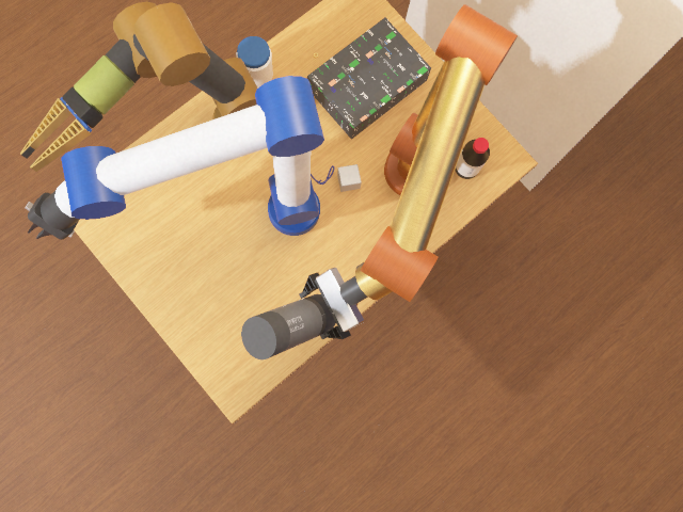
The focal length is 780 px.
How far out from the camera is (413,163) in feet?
4.27

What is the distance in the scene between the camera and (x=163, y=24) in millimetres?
1215

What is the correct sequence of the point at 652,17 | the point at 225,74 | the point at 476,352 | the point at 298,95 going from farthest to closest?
the point at 476,352 > the point at 652,17 > the point at 225,74 > the point at 298,95

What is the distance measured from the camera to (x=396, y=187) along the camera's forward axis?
1653 mm

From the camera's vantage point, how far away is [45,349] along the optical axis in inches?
88.68

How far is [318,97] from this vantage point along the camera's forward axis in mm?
1697

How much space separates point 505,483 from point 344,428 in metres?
0.49

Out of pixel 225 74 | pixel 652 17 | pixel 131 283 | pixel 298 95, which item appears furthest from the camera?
pixel 131 283

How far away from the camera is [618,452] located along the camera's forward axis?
2272mm

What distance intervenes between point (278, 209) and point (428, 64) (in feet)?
1.69

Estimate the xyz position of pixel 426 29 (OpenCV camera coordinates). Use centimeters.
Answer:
(24.5, -65.5, 225.8)

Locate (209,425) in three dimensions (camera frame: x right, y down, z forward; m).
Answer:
(-0.376, 0.483, 2.231)

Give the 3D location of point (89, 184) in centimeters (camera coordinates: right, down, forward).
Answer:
(-38.3, -10.9, 118.7)

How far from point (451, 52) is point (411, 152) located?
27.7cm

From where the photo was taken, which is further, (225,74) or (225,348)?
(225,348)

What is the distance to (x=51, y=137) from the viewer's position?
7.827 ft

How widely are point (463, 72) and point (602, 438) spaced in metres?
1.43

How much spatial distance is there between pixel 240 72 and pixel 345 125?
27.6 cm

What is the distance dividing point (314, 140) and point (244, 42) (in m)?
0.57

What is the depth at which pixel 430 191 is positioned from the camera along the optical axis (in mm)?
1280

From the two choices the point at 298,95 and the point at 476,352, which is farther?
the point at 476,352

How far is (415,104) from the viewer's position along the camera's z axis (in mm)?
1730
